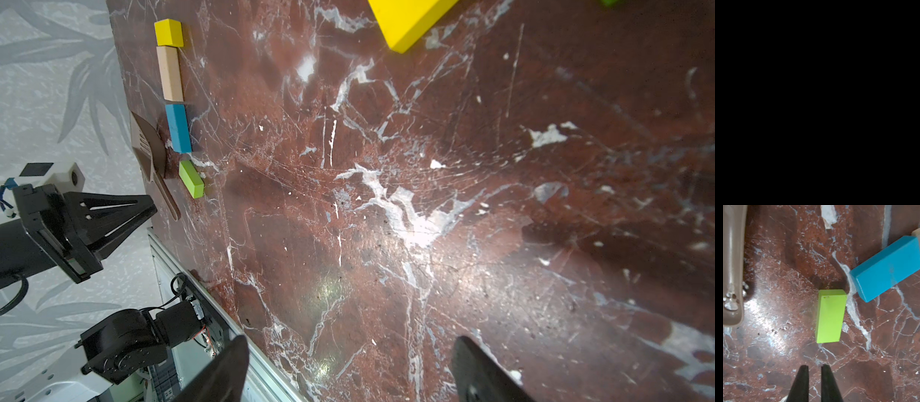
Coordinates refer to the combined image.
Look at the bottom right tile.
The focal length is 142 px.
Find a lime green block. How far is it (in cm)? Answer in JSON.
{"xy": [830, 317], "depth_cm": 13.3}
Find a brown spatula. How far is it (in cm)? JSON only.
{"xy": [726, 253], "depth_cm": 8.8}
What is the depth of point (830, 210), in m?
0.11
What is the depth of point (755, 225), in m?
0.10
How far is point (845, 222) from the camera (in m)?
0.12
